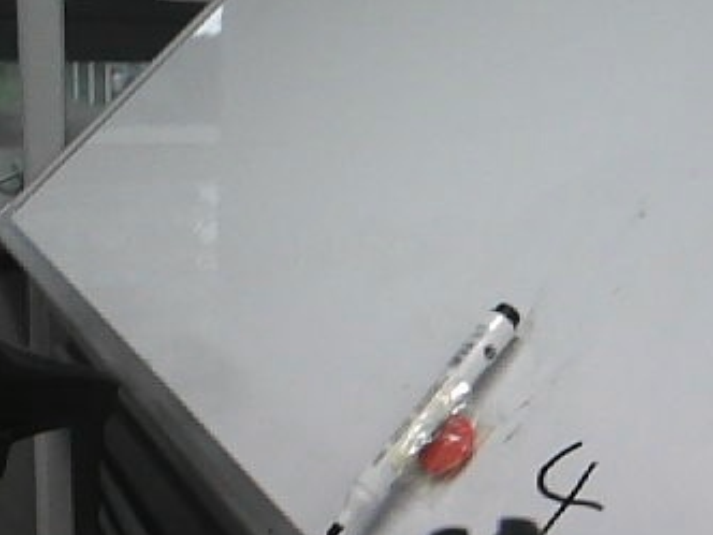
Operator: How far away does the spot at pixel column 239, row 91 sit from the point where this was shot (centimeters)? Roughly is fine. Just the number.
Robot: 87
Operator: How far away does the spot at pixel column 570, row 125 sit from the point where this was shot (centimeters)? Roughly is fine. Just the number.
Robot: 56
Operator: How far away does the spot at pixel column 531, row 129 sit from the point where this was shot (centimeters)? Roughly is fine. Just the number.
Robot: 58
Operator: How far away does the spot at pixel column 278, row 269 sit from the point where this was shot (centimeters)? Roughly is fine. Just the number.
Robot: 66
